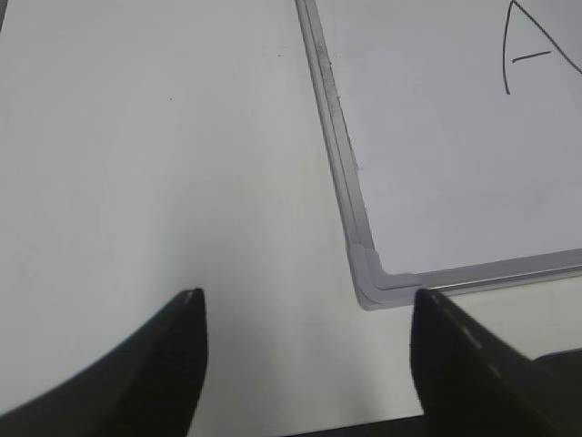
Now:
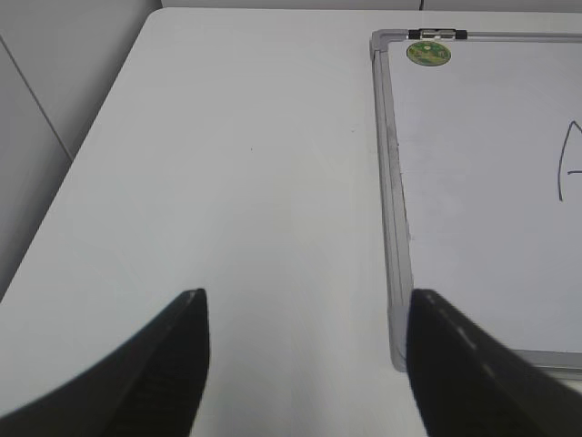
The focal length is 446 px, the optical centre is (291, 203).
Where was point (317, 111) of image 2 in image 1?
[236, 38]
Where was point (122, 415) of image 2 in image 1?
on the gripper
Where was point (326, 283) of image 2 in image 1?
[278, 235]
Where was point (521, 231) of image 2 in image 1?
[470, 137]
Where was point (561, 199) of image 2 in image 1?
[508, 92]
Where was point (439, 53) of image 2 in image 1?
out of view
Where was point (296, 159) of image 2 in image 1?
[223, 101]
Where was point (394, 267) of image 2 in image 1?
[345, 203]
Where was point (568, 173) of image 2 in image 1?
[513, 61]
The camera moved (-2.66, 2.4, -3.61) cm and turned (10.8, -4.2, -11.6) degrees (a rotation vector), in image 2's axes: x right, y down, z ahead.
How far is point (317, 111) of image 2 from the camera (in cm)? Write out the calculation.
In image 1: (236, 38)
Lens distortion: small
With the camera's turn undone = (236, 38) rotated by (-10.8, 4.2, 11.6) degrees = (295, 124)
Disparity in x = 295 - 317 = -22 px
Pixels from centre = 295 - 291 = 4 px
Depth = (focal length * move right - pixels from centre * move ahead) / disparity = (446 * (-2.66) - 4 * (-3.61)) / (-22) = (-1186.36 - (-14.44)) / (-22) = -1171.92 / (-22) = 53.3 cm
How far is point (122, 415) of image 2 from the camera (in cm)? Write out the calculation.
In image 1: it moves with the camera, so can't triangulate
Estimated depth: about 6.8 cm
